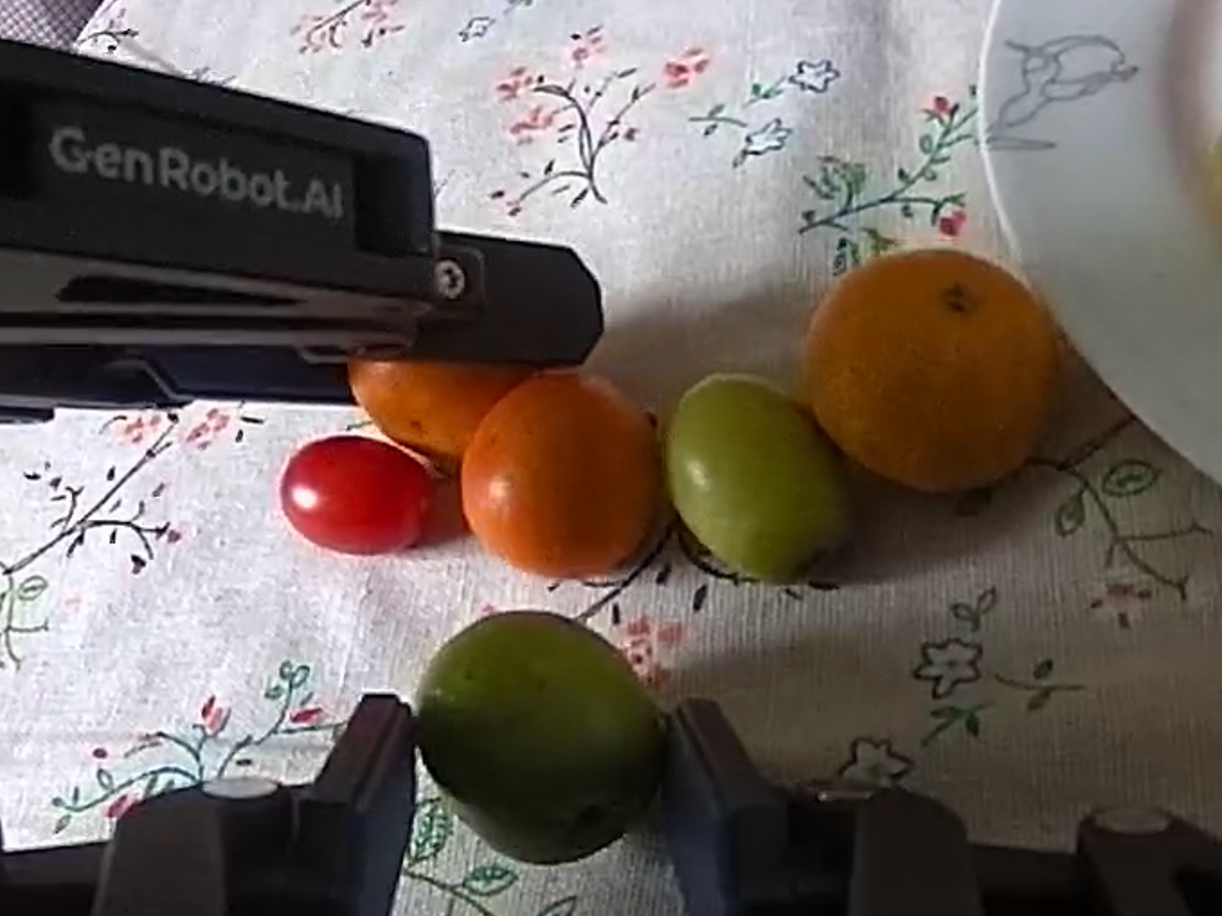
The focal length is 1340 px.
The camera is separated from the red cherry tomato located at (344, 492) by 22 cm.
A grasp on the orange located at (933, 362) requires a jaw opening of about 3 cm.
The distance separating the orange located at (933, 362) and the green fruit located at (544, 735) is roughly 7 cm.
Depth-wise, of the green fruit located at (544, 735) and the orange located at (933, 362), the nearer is the green fruit.
